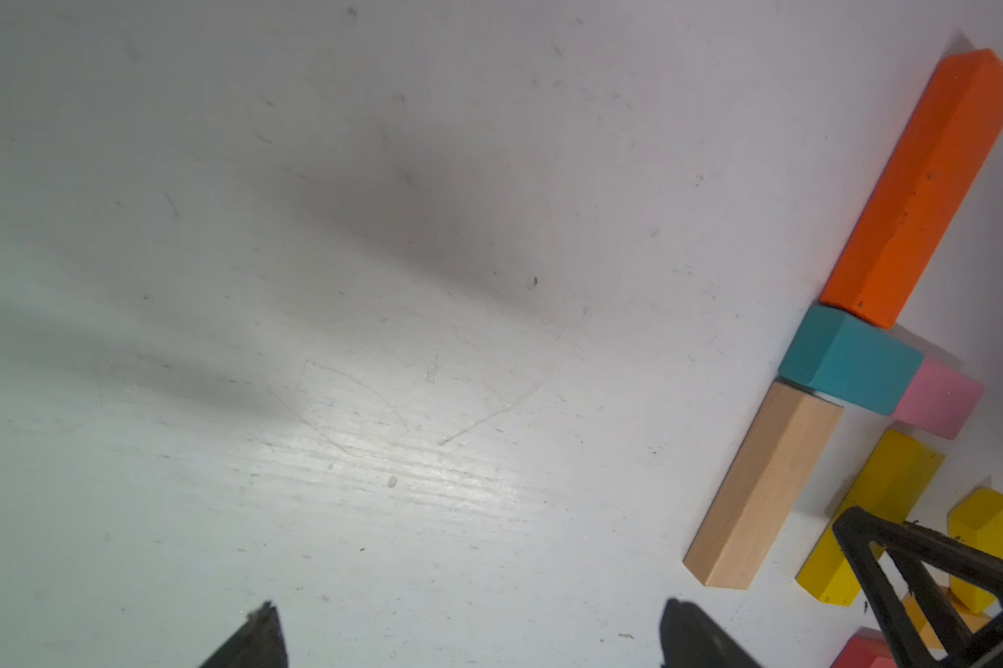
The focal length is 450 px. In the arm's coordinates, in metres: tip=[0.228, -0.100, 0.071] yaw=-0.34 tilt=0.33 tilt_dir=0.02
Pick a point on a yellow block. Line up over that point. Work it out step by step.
Yellow block: at (876, 505)
Where the gripper would land: (424, 464)
Error right in the image ≈ 0.227 m
Error up in the image ≈ -0.061 m
Image right, in the arm's axes = (cos(yaw), sin(yaw)) = (cos(-0.34), sin(-0.34)) = (0.943, -0.333)
Image up, in the arm's axes = (-sin(yaw), cos(yaw)) = (0.333, 0.943)
Move = error right × image right + error up × image up = 0.227 × (0.943, -0.333) + (-0.061) × (0.333, 0.943) = (0.194, -0.133) m
Goal = tip + move = (0.228, -0.100) + (0.194, -0.133) = (0.422, -0.233) m
Length of the move = √(0.194² + (-0.133)²) = 0.235 m
Lined up before the move (within 0.02 m)? 0.235 ≥ 0.02, so no
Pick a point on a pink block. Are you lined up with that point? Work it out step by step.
Pink block: at (937, 398)
Where the gripper would land: (424, 464)
Error right in the image ≈ 0.240 m
Error up in the image ≈ -0.005 m (measured in the arm's xy plane; from this camera angle, the point appears above the landing spot)
Image right, in the arm's axes = (cos(yaw), sin(yaw)) = (cos(-0.34), sin(-0.34)) = (0.943, -0.333)
Image up, in the arm's axes = (-sin(yaw), cos(yaw)) = (0.333, 0.943)
Move = error right × image right + error up × image up = 0.240 × (0.943, -0.333) + (-0.005) × (0.333, 0.943) = (0.225, -0.085) m
Goal = tip + move = (0.228, -0.100) + (0.225, -0.085) = (0.453, -0.185) m
Length of the move = √(0.225² + (-0.085)²) = 0.241 m
Lined up (within 0.02 m)? 0.241 ≥ 0.02, so no
